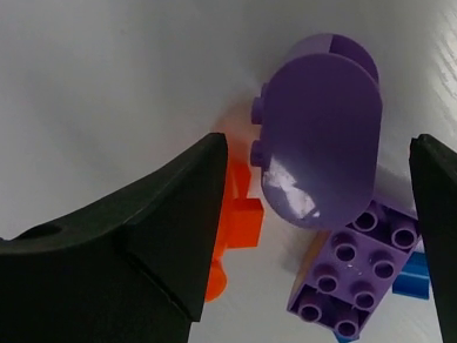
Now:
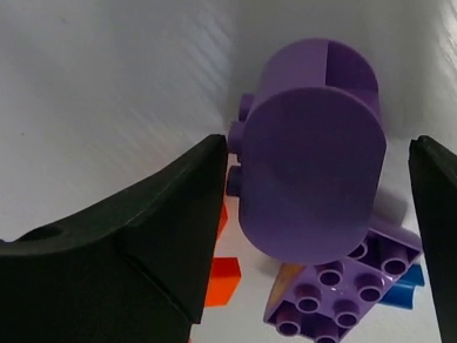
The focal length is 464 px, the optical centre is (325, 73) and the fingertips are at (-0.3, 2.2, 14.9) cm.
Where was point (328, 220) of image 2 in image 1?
[338, 177]
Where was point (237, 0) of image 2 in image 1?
[256, 4]
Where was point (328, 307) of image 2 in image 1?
[346, 288]
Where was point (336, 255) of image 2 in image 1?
[348, 219]
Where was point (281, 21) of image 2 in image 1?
[293, 21]
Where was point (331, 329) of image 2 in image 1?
[351, 315]
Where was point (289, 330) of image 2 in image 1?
[311, 315]
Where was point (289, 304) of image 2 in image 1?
[310, 289]
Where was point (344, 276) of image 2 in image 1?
[358, 251]
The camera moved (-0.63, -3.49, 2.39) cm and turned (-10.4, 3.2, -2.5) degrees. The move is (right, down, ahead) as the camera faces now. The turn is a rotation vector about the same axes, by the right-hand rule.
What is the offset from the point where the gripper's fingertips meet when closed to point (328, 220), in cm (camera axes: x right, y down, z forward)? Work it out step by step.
Match in image 1: (338, 177)
Lens distortion: small
Without the rotation = (338, 177) rotated by (10.4, -3.2, 2.5) degrees = (309, 91)
Parallax in y = 91 - 220 = -129 px
Pixels from centre = 91 - 73 = 18 px
Depth = (focal length * move down - pixels from centre * move ahead) / parallax = (464 * (-3.49) - 18 * 2.39) / (-129) = (-1619.36 - 43.02) / (-129) = -1662.38 / (-129) = 12.9 cm
Right of the camera = (x - centre x) * depth / focal length = (328 - 325) * 12.9 / 464 = 0.1 cm
Down from the camera = (y - centre y) * depth / focal length = (220 - 73) * 12.9 / 464 = 4.1 cm
Offset = (right, down, depth) - fingertips = (0.1, 4.1, 12.9) - (-0.3, 2.2, 14.9) = (0.4, 1.9, -2.0) cm
Would closing now pinch that exact spot? maybe
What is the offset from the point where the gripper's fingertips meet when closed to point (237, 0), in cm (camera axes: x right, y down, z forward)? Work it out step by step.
Match in image 1: (256, 4)
Lens distortion: small
Without the rotation = (256, 4) rotated by (10.4, -3.2, 2.5) degrees = (231, -90)
Parallax in y = -90 - 0 = -90 px
Pixels from centre = -90 - 73 = -163 px
Depth = (focal length * move down - pixels from centre * move ahead) / parallax = (464 * (-3.49) - (-163) * 2.39) / (-90) = (-1619.36 - (-389.57)) / (-90) = -1229.79 / (-90) = 13.7 cm
Right of the camera = (x - centre x) * depth / focal length = (237 - 325) * 13.7 / 464 = -2.6 cm
Down from the camera = (y - centre y) * depth / focal length = (0 - 73) * 13.7 / 464 = -2.2 cm
Offset = (right, down, depth) - fingertips = (-2.6, -2.2, 13.7) - (-0.3, 2.2, 14.9) = (-2.3, -4.4, -1.2) cm
Would closing now pinch that exact spot? no
